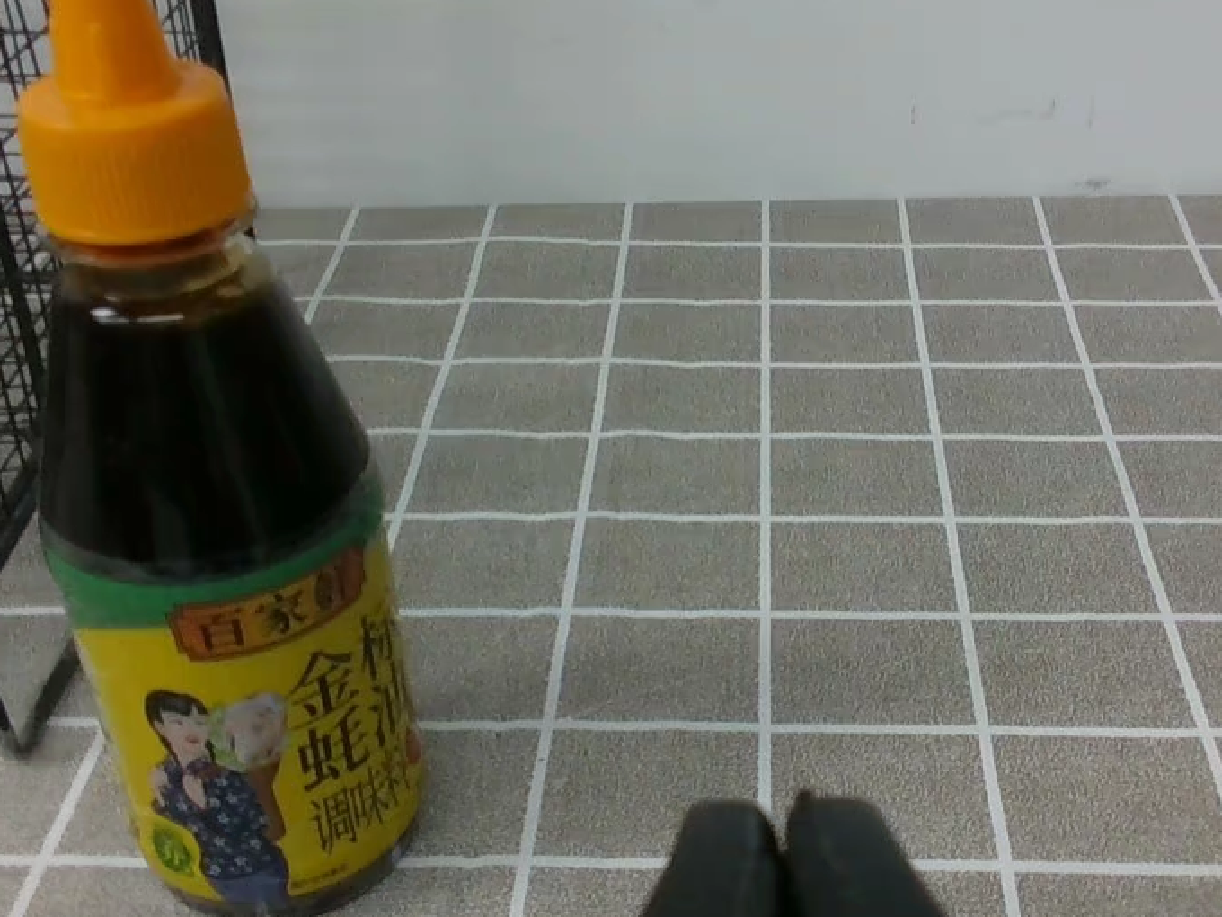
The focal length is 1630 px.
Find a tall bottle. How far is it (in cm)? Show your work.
Position in the image: (211, 489)
Opposite edges: (44, 452), (330, 367)
Span in the image = √((330 - 44)² + (452 - 367)²) = 298 px
True span ≈ 4.7 cm
Distance from the camera = focal length × true span / span in the image = 1630 × 4.7 / 298 = 25.7 cm
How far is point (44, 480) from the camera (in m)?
0.267
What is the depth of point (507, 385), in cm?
48.6
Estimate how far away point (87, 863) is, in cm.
33.3
